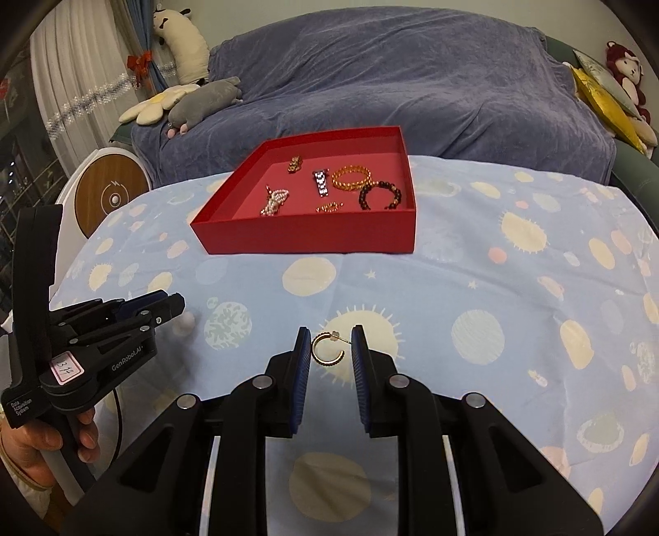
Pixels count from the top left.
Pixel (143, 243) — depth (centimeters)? It's about 34.5 centimeters away.
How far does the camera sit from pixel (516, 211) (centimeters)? 24.9 centimeters or so.
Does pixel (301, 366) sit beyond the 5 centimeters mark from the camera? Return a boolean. True
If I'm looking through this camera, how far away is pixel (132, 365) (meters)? About 0.099 meters.
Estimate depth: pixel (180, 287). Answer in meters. It's 0.257 meters away.
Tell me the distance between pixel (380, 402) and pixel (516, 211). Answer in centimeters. Best guess: 30.2 centimeters.
